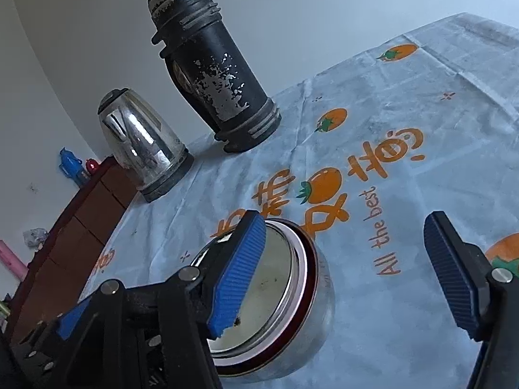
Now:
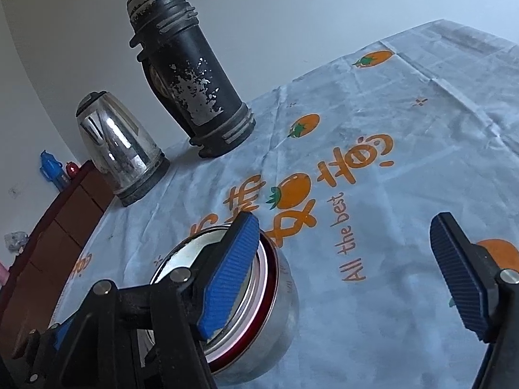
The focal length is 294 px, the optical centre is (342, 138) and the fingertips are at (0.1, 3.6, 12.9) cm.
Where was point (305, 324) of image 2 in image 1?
[338, 318]
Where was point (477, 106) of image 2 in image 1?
[504, 100]
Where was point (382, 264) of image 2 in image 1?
[416, 257]
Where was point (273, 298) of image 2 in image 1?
[313, 293]
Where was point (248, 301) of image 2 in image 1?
[288, 296]
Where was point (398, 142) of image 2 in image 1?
[428, 136]
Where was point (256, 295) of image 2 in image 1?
[296, 290]
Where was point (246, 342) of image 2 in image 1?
[288, 337]
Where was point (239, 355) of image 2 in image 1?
[280, 351]
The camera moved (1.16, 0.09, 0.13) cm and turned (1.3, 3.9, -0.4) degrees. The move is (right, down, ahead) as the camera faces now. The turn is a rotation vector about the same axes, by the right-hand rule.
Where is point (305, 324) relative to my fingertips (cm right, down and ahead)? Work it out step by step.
Match in image 1: (338, 318)
Lens distortion: too large to triangulate
Depth: about 18.1 cm
Right of the camera: about -2.7 cm
Down from the camera: about 13.6 cm
Offset = (right, down, depth) - fingertips = (-2.7, 13.6, 18.1) - (0.1, 3.6, 12.9) = (-2.8, 10.0, 5.2) cm
Would the fingertips close on that exact spot? no
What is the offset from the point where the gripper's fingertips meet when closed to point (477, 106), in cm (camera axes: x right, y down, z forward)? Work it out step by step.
Match in image 1: (504, 100)
Lens distortion: too large to triangulate
Depth: about 31.2 cm
Right of the camera: about 15.5 cm
Down from the camera: about -3.7 cm
Offset = (right, down, depth) - fingertips = (15.5, -3.7, 31.2) - (0.1, 3.6, 12.9) = (15.4, -7.3, 18.3) cm
Would the fingertips close on that exact spot? no
